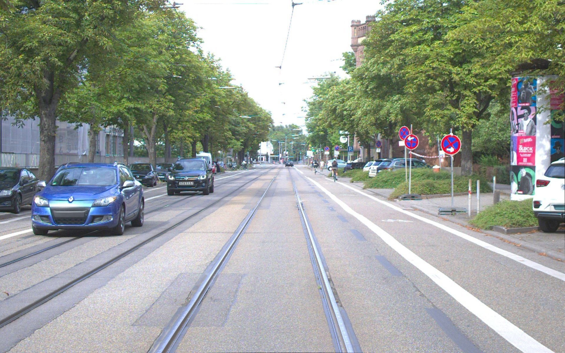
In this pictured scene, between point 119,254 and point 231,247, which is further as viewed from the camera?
point 231,247

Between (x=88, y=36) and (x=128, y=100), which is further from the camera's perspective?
(x=128, y=100)

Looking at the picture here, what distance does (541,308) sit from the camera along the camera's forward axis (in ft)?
35.4

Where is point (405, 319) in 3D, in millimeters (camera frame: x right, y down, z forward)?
(1209, 1402, 9734)

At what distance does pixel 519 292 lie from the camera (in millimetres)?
12014

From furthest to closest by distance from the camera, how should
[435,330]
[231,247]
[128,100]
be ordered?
[128,100] → [231,247] → [435,330]

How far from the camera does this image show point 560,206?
20902 millimetres

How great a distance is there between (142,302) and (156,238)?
893cm

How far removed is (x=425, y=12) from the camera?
42.6 meters

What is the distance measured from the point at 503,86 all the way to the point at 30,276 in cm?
3382

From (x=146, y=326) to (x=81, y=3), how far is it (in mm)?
27272

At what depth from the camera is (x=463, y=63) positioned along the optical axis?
42.5 m

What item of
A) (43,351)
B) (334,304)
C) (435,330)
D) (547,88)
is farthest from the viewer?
(547,88)

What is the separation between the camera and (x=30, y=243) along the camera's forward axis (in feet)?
60.0

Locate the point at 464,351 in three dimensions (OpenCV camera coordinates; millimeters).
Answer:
(1498, 1441, 8206)

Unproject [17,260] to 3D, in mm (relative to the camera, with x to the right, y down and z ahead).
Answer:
(-3952, 1311, 15132)

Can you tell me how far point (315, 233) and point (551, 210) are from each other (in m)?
4.98

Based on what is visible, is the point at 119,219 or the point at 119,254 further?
the point at 119,219

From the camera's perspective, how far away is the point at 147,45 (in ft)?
157

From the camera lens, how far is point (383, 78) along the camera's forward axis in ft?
228

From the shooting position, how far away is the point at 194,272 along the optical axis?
1352 cm

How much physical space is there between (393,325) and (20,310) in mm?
3699

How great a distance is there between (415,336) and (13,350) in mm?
3392
